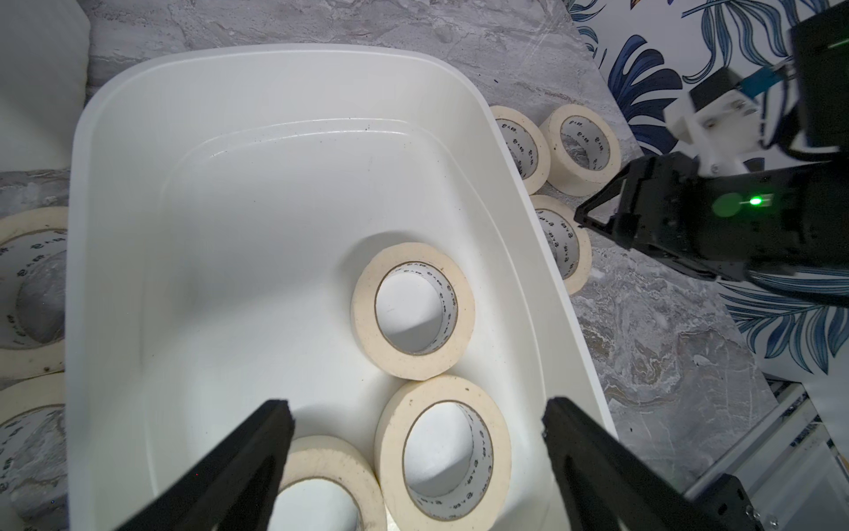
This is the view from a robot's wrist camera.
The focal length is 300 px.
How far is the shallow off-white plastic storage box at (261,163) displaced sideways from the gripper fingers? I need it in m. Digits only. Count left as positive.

0.162

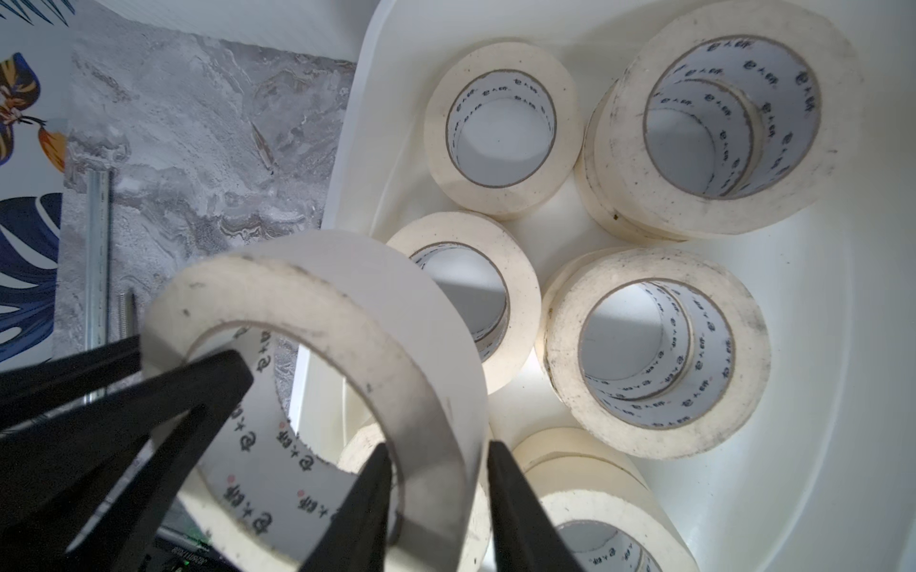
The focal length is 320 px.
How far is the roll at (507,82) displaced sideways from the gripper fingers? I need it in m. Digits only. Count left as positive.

-0.048

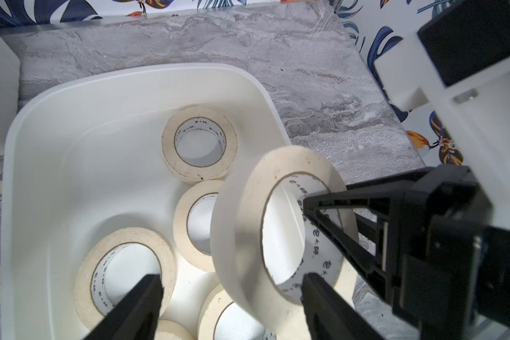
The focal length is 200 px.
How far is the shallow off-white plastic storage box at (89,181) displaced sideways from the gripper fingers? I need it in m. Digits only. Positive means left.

0.212

